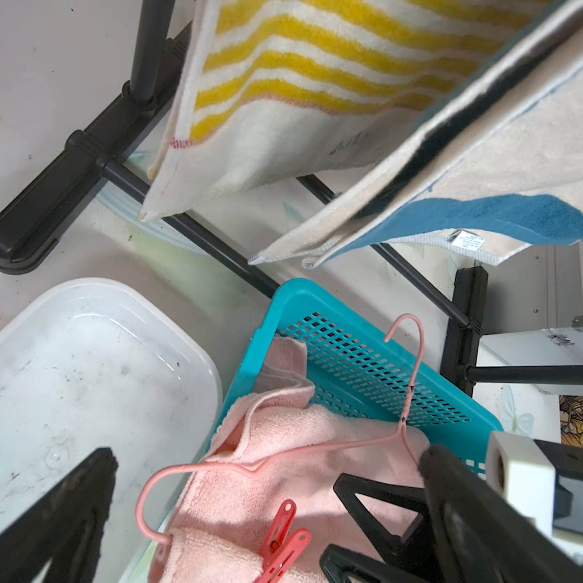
[INFO] TCP to the pink towel at 227,506 along tool axis: 7 centimeters
[INFO] forward reach from the jaw tips to the white tray at 91,375: 16 centimeters
[INFO] distance camera to the white care label at 466,239: 37 centimeters
[INFO] the white tray at 91,375 left/right from fingers: Left by 16 centimeters
[INFO] sideways alignment to the white care label at 466,239: Right by 22 centimeters
[INFO] fingertip plane to the teal basket at 359,369: 23 centimeters
[INFO] required vertical gripper shift to the pink towel at 227,506, wrist frame: Down by 14 centimeters
